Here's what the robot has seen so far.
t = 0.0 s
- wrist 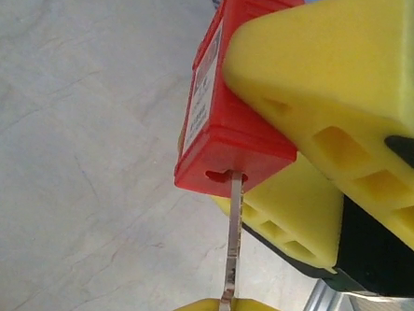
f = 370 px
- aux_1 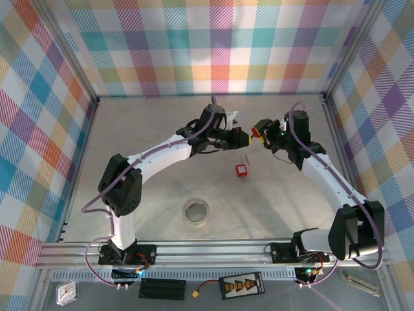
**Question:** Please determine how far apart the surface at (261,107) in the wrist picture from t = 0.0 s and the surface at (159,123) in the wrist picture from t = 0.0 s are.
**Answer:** 31.0 centimetres

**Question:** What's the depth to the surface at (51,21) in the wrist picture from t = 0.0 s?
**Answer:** 31.2 centimetres

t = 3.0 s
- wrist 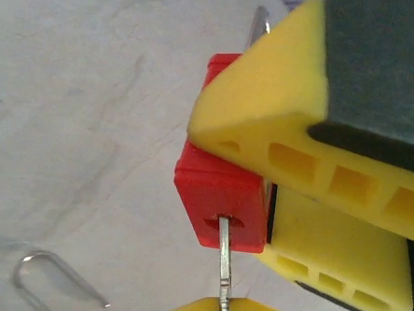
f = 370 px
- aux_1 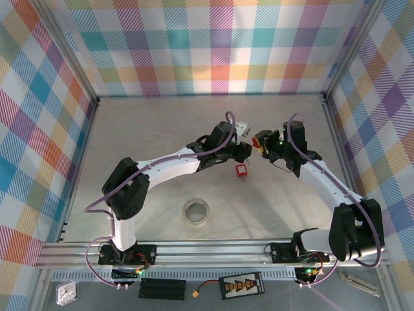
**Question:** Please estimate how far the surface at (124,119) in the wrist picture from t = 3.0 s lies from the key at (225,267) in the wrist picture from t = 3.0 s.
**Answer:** 23.2 centimetres

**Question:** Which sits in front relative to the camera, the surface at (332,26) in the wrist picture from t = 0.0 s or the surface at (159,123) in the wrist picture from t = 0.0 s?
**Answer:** the surface at (332,26) in the wrist picture from t = 0.0 s

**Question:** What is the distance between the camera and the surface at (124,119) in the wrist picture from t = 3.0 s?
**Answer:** 29.8 centimetres

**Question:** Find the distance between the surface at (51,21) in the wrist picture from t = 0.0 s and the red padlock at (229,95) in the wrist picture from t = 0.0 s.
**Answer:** 28.6 centimetres

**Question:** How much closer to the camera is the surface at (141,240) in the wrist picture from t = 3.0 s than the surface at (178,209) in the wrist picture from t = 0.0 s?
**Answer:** 11.3 centimetres

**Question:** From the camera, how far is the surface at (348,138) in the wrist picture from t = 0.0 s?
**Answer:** 7.4 centimetres

